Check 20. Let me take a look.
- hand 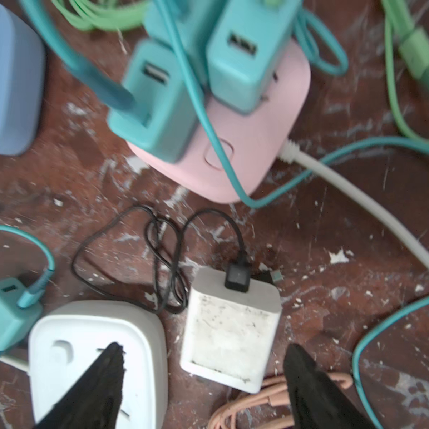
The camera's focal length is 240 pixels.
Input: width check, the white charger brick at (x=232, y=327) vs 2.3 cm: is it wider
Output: Yep
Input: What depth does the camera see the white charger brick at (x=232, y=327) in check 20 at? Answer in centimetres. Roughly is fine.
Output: The camera is separated from the white charger brick at (x=232, y=327) in check 20 by 14 cm.
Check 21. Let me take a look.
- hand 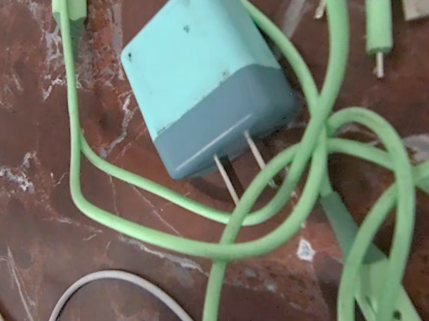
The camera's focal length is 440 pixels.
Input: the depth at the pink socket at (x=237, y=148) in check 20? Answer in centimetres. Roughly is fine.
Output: The depth of the pink socket at (x=237, y=148) in check 20 is 14 cm.
